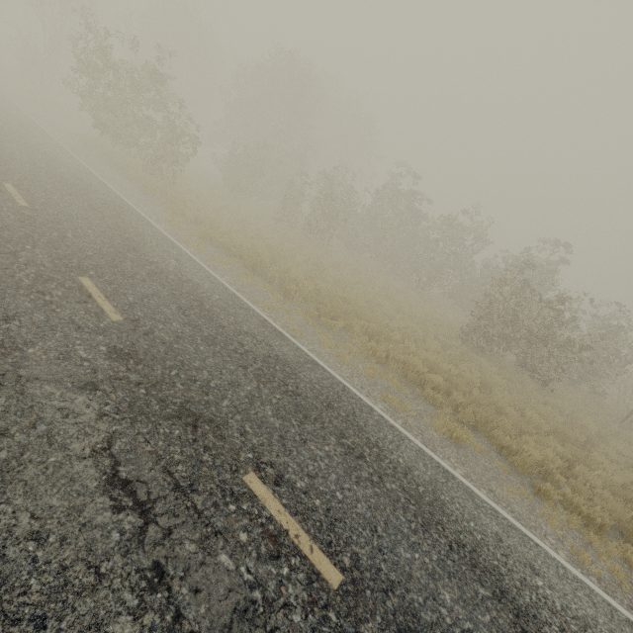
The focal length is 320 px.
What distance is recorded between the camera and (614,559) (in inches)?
244

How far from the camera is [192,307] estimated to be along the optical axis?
695 cm

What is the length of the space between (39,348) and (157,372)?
4.82ft

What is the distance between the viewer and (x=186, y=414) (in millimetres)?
4293

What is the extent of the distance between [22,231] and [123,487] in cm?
630

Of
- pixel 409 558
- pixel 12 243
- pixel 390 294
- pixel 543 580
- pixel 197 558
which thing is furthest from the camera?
pixel 390 294

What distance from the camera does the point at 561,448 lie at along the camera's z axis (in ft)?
30.6

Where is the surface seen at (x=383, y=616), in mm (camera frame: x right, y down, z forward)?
(673, 3025, 3189)

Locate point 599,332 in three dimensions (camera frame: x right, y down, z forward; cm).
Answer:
(1202, 69, 1343)

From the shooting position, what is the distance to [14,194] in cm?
784

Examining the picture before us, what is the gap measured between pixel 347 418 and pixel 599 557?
5454 mm

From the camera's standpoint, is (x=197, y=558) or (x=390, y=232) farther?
(x=390, y=232)

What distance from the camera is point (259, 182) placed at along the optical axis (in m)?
26.3

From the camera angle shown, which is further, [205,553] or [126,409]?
[126,409]

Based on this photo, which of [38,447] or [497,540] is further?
[497,540]

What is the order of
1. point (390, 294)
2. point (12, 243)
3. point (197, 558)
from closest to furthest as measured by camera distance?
point (197, 558)
point (12, 243)
point (390, 294)

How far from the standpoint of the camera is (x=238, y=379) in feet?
17.9

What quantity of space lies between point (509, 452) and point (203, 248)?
1100 cm

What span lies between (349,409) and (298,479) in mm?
2270

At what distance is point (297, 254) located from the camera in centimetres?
1612

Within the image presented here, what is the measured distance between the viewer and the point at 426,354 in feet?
36.2

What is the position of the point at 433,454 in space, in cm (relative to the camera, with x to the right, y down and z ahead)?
(233, 275, 630)
